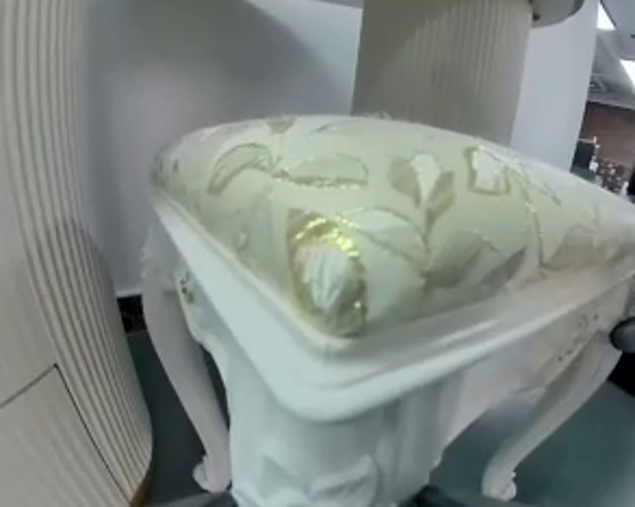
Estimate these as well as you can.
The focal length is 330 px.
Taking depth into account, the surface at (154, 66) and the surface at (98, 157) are 19.2 centimeters apart.
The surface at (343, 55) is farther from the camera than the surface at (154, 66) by 13.8 centimeters.
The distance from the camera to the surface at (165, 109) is 59.3 centimeters.
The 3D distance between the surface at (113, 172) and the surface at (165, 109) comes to 15.4 centimeters.
